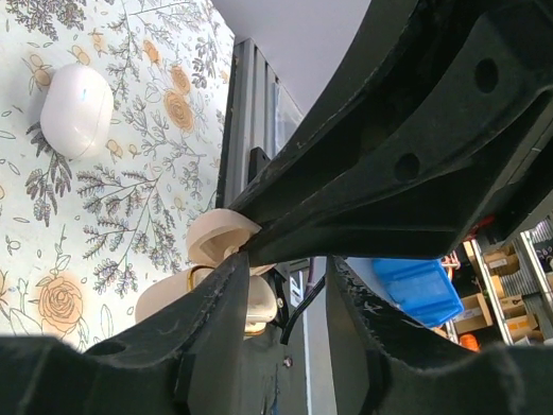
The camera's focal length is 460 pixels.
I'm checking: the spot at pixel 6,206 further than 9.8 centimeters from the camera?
Yes.

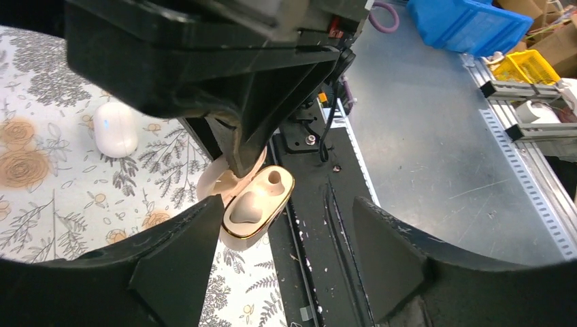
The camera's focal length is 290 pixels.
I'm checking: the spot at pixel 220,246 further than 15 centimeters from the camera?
Yes.

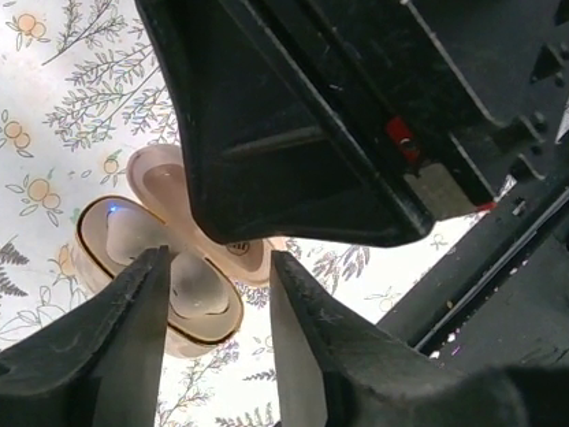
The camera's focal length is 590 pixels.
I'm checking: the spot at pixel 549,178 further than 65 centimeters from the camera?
No.

